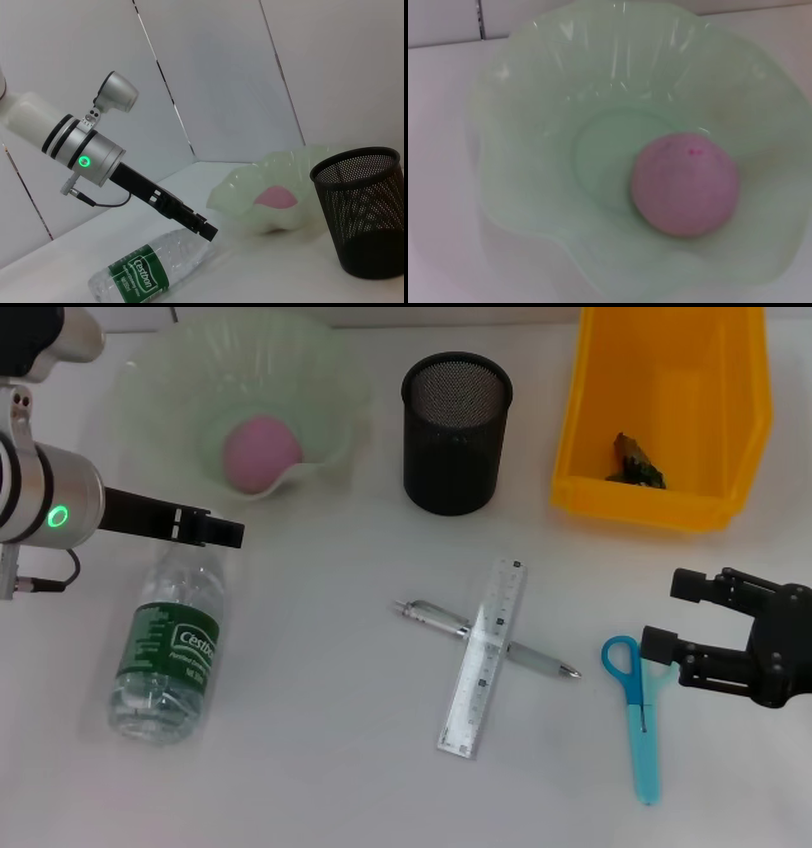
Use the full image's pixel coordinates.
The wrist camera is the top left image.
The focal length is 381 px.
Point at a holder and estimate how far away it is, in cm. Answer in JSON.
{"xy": [363, 214], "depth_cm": 35.0}
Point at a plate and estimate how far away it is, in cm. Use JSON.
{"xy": [233, 190], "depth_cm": 61.4}
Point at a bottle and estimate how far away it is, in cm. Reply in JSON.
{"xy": [148, 274], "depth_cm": 45.9}
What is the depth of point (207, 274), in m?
0.478
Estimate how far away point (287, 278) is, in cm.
41.5
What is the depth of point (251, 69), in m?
0.715
